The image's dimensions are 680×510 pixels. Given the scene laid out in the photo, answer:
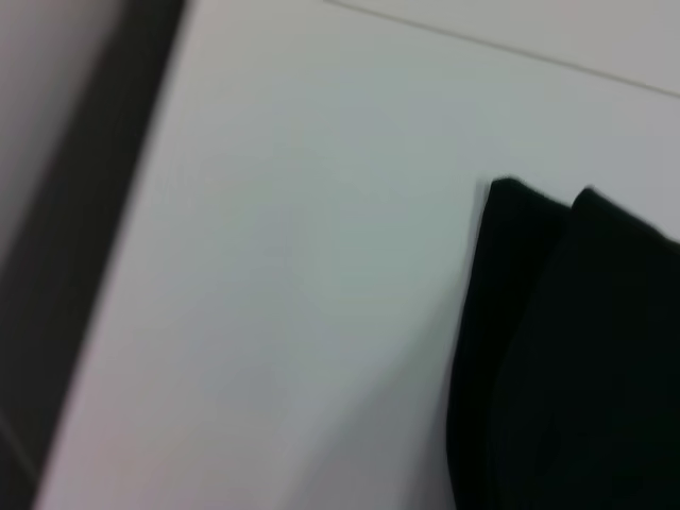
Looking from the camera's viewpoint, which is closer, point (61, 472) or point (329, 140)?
point (61, 472)

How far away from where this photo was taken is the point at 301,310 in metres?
0.256

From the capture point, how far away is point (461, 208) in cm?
30.5

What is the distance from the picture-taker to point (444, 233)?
29.5 centimetres

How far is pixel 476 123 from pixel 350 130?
2.78 inches

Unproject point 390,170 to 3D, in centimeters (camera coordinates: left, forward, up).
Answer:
(-2.7, 30.7, 4.2)

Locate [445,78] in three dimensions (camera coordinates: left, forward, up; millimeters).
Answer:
(-61, 351, 98)

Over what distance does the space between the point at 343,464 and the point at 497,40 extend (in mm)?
264

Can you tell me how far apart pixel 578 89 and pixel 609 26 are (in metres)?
0.072

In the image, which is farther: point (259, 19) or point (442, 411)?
point (259, 19)

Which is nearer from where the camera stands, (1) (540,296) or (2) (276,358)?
(2) (276,358)

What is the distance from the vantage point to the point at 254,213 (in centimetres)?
27.6

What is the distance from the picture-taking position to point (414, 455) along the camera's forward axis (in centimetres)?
23.7

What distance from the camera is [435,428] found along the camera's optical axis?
0.803ft

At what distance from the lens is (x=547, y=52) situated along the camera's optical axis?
38.2cm

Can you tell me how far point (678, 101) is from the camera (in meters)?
0.388

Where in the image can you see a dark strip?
[84, 244]

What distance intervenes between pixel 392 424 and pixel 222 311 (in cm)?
7.7
